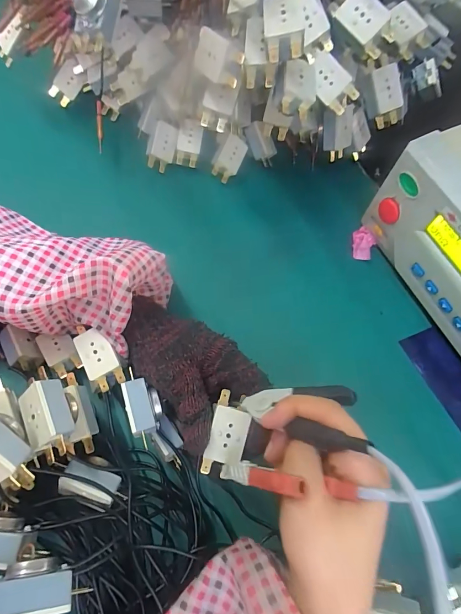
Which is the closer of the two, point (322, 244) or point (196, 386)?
point (196, 386)

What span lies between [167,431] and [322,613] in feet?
0.472

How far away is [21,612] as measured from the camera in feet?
0.475

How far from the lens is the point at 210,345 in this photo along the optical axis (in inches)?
10.29

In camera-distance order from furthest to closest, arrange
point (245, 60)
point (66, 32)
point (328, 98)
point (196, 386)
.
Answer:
point (66, 32)
point (328, 98)
point (245, 60)
point (196, 386)

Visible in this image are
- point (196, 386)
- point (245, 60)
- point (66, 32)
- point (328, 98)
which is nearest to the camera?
point (196, 386)

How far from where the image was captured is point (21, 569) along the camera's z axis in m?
0.155

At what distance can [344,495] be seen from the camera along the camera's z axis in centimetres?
18.2

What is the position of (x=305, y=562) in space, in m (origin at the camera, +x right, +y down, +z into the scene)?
(0.039, 0.136, 0.176)

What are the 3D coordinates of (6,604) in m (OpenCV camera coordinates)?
(-0.106, 0.141, 0.144)

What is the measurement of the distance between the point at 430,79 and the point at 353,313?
0.870ft

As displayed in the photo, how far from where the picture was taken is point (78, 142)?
0.467 metres

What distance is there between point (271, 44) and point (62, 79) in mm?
296

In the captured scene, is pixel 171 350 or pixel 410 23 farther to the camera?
pixel 410 23

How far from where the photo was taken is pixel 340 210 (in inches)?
16.54

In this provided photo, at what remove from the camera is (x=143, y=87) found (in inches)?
15.52

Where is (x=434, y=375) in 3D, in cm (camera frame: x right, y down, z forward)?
(19.2, 6.9, 34.2)

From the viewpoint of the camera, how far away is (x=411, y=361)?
13.78 inches

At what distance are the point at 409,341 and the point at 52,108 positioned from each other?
50.7 cm

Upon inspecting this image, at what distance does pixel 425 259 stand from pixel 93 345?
1.004 ft

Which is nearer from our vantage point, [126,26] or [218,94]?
[218,94]

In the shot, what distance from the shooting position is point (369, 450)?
0.174 meters

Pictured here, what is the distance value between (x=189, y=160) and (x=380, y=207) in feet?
0.709
